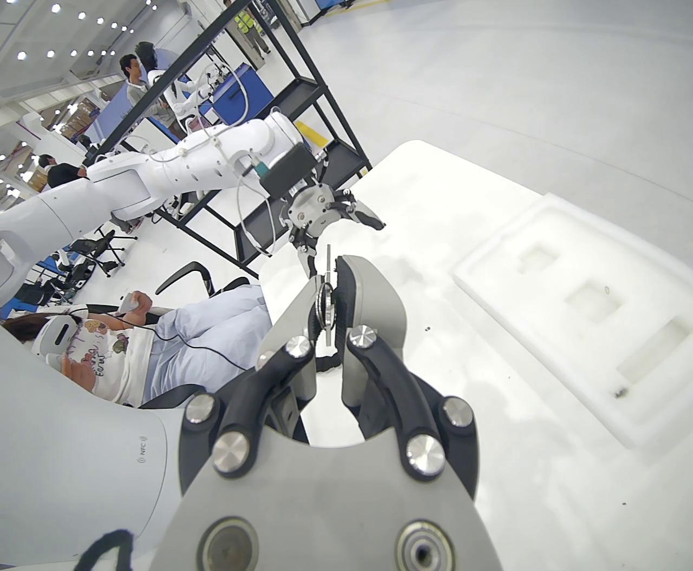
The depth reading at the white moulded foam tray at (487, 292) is 392 mm.
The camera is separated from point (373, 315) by 98 mm.
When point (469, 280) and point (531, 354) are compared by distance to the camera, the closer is point (531, 354).
